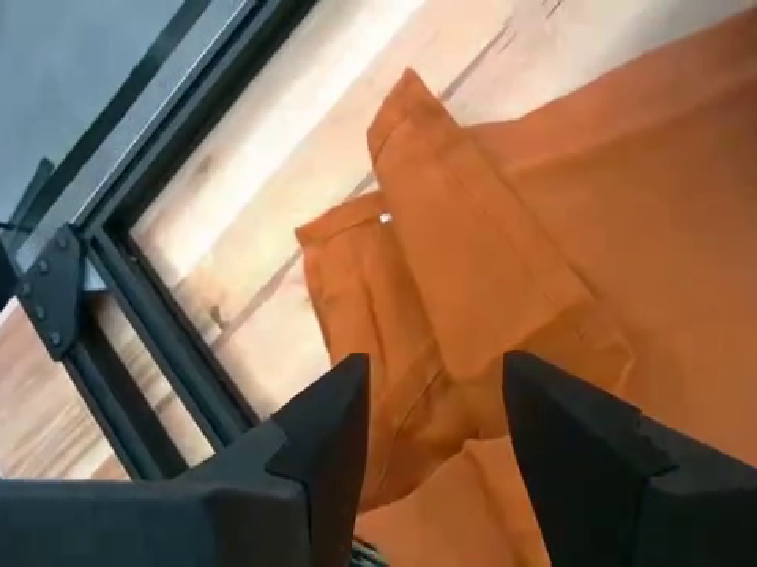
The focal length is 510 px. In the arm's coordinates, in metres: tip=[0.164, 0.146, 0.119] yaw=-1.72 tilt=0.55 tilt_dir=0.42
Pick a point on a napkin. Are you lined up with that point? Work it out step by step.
Napkin: at (440, 413)
Spot straight below the gripper: (507, 360)
Error right in the picture ≈ -0.029 m
Error up in the picture ≈ -0.024 m
Picture right, in the arm's axes = (cos(yaw), sin(yaw)) = (cos(-1.72), sin(-1.72)) = (-0.149, -0.989)
Picture up, in the arm's axes = (-sin(yaw), cos(yaw)) = (0.989, -0.149)
Move = error right × picture right + error up × picture up = -0.029 × (-0.149, -0.989) + (-0.024) × (0.989, -0.149) = (-0.019, 0.032) m
New position = tip + move = (0.164, 0.146) + (-0.019, 0.032) = (0.145, 0.178) m
Distance to move = √((-0.019)² + 0.032²) = 0.037 m
Lined up (within 0.02 m)? 0.037 ≥ 0.02, so no
